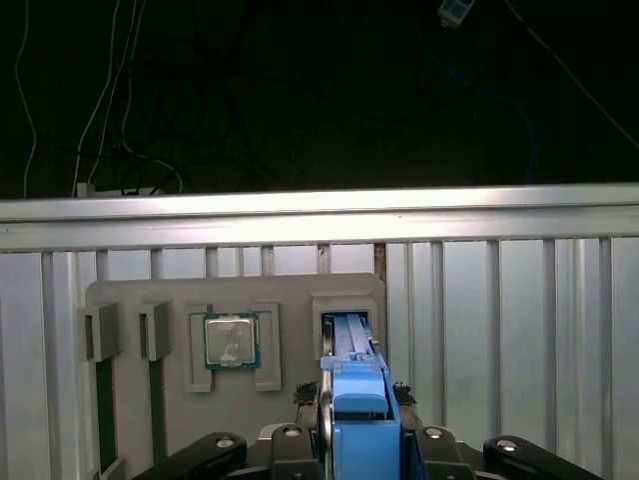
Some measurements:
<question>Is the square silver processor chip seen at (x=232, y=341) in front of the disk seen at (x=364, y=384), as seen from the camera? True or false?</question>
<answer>false</answer>
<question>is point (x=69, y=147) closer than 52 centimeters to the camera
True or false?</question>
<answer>false</answer>
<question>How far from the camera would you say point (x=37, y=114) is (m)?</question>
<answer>roughly 1.131 meters</answer>
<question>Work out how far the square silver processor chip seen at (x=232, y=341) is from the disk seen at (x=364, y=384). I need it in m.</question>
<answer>roughly 0.145 meters</answer>
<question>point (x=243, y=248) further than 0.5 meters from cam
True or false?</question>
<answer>false</answer>
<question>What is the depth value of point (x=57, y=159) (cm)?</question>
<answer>roughly 112.9 centimeters</answer>
